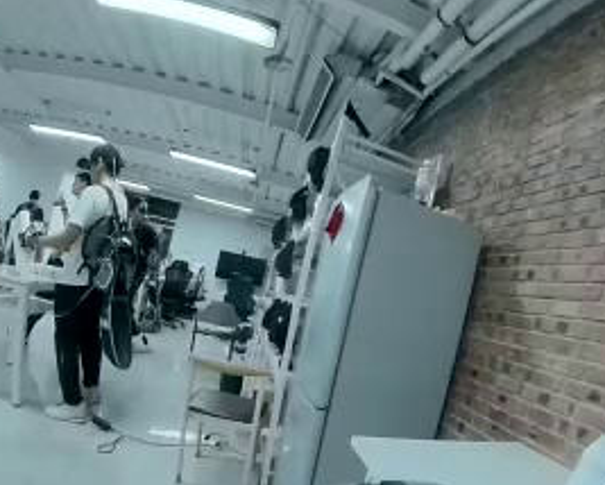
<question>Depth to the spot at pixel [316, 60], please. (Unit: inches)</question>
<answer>107.2 inches.</answer>
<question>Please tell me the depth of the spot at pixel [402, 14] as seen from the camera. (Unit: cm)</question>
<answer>185.1 centimetres.</answer>
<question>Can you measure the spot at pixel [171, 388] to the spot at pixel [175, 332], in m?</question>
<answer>1.908 metres.</answer>
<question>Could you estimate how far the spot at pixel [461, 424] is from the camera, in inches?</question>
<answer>43.8 inches.</answer>
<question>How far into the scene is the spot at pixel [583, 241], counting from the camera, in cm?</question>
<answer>84.5 centimetres.</answer>
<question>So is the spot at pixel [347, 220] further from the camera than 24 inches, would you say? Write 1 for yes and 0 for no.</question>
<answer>1</answer>
